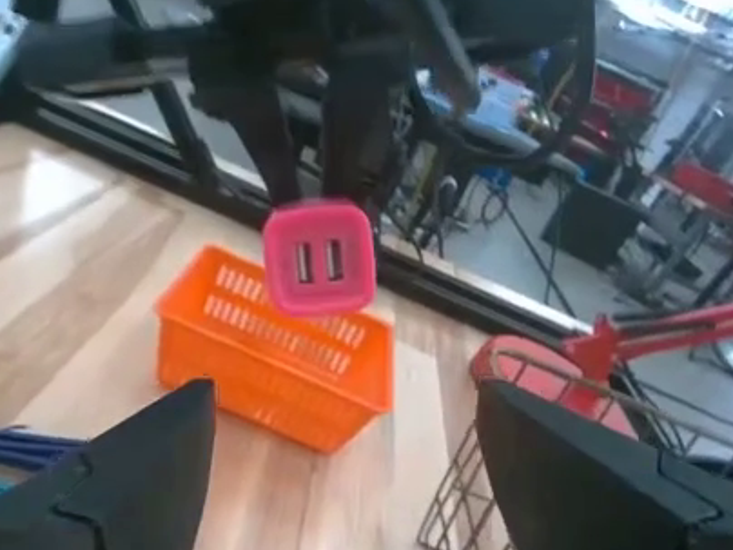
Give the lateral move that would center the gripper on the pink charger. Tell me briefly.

Looks like 0.3cm to the left.

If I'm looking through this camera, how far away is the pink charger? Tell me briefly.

Roughly 17.8cm from the viewpoint.

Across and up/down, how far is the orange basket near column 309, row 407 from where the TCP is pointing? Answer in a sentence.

Adjust 0.1cm to the left and 13.2cm down.

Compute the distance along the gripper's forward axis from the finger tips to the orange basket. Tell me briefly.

21.8cm ahead.

